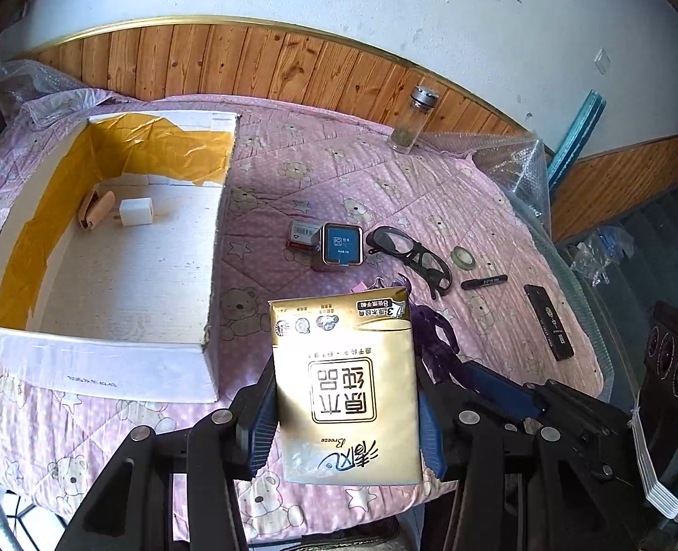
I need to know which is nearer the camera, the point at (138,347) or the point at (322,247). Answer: point at (138,347)
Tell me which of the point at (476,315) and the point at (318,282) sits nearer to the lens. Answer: point at (318,282)
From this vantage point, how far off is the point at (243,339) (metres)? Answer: 0.265
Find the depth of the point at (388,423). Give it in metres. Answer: 0.088
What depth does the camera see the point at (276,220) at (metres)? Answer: 0.381
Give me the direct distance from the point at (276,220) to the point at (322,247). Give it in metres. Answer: 0.108
